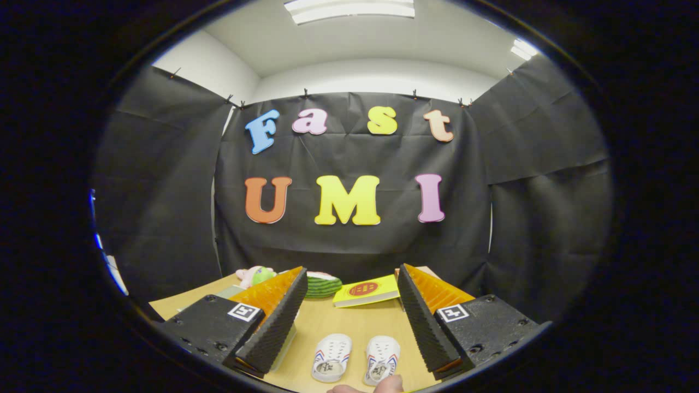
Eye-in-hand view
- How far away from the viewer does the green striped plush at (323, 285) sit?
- 64 cm.
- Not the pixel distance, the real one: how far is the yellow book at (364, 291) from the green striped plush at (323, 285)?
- 17 cm.
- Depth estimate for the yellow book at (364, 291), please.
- 63 cm.
